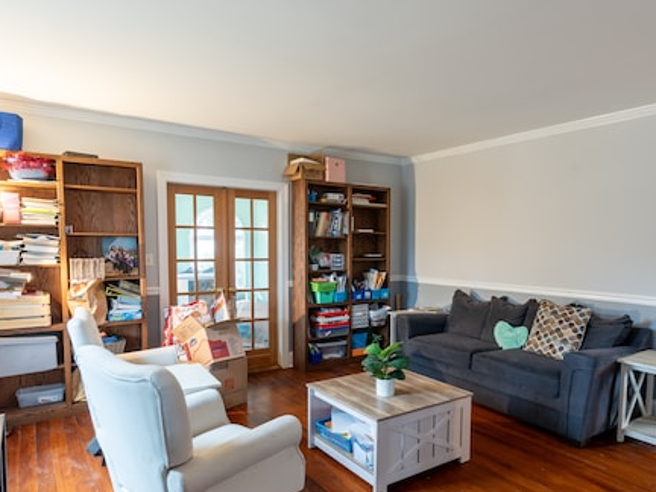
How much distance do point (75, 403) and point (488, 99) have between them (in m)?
3.91

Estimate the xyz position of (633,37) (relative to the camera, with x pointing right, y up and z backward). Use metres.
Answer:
(1.55, 1.05, -2.23)

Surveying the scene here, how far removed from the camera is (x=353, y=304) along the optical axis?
198 inches

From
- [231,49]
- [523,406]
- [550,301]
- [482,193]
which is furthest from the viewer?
[482,193]

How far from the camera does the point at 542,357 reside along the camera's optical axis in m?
3.33

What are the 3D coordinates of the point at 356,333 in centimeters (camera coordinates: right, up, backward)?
(34, -101, -512)

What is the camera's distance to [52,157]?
363cm

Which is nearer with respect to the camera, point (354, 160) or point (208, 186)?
point (208, 186)

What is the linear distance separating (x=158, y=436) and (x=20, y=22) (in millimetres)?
2107

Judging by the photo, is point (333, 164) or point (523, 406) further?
point (333, 164)

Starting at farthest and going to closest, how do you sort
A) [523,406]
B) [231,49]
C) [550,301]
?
[550,301], [523,406], [231,49]

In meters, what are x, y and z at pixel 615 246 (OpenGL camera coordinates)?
(2.37, -0.01, -3.51)

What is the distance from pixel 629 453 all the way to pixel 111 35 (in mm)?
3939

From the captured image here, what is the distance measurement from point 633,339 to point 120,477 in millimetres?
3508

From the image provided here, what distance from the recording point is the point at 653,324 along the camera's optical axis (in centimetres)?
324

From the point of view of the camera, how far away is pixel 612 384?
2.93 m

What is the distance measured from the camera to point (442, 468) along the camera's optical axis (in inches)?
104

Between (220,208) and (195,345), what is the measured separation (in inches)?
59.2

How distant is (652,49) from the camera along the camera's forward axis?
2.35 meters

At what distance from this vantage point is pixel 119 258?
404 centimetres

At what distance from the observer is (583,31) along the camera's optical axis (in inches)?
86.1

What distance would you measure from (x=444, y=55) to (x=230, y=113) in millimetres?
1929

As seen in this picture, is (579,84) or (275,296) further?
(275,296)
